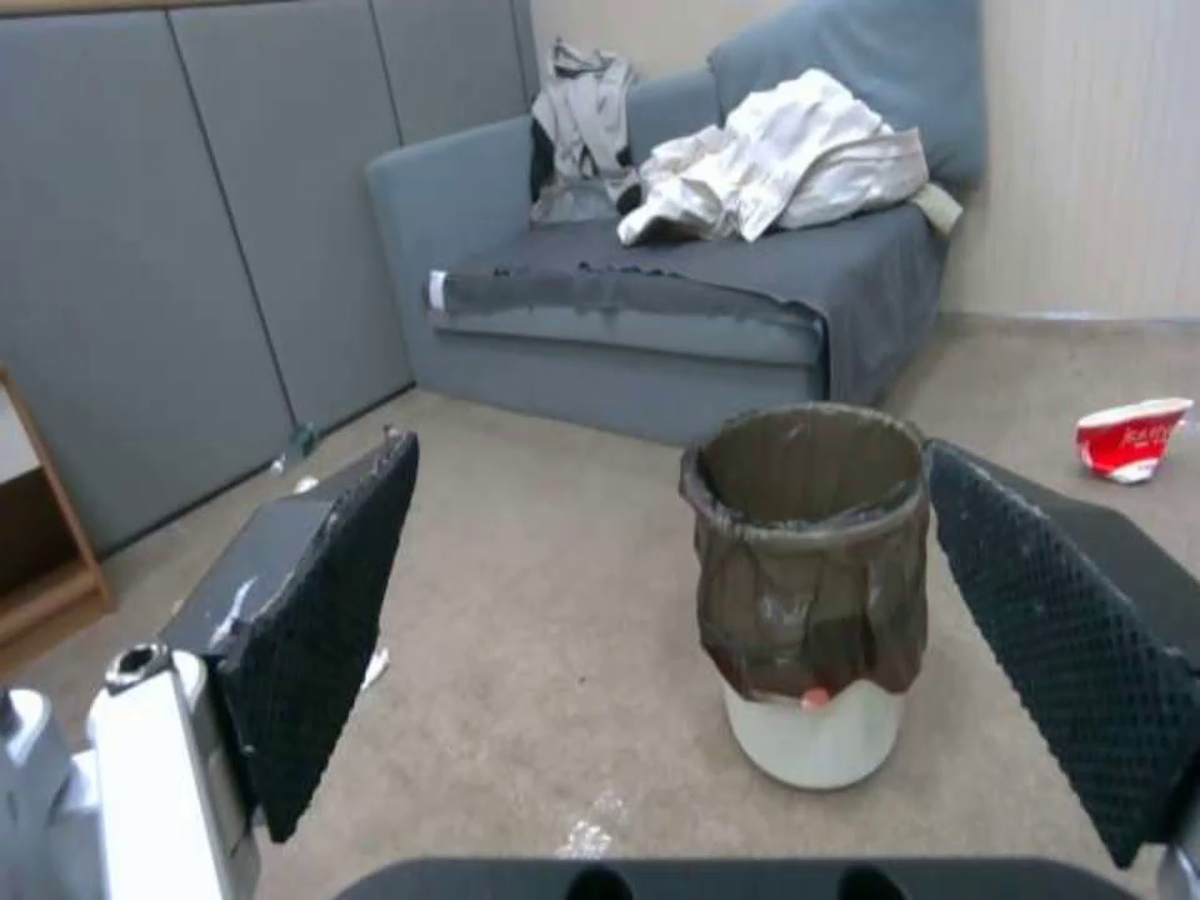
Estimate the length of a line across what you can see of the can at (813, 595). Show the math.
Real span ≈ 22.0 cm
Opposite edges: (696, 595), (925, 595)
Span in the image = 925 − 696 = 229 px
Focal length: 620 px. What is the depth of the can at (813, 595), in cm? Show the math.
Distance from the camera = focal length × real span / span in the image = 620 × 22.0 / 229 = 59.6 cm
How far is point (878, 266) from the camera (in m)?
1.12
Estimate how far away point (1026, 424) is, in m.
1.11
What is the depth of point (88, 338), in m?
1.47
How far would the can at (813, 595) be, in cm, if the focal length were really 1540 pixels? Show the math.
Distance from the camera = focal length × real span / span in the image = 1540 × 22.0 / 229 = 147.9 cm
